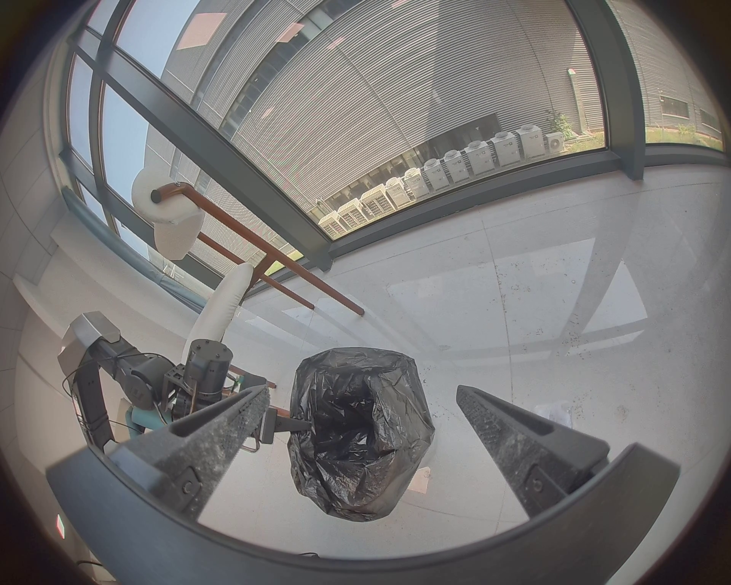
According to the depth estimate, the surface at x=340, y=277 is 96.8 centimetres from the camera.
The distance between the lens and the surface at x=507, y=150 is 51.2 centimetres.
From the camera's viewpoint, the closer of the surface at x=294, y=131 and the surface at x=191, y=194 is the surface at x=191, y=194.
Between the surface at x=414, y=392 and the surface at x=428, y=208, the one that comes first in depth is the surface at x=414, y=392.
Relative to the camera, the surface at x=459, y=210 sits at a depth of 68.7 centimetres.
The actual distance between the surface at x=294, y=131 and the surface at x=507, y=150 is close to 81.2 centimetres.
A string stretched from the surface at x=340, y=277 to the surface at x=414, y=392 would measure 74.9 centimetres.
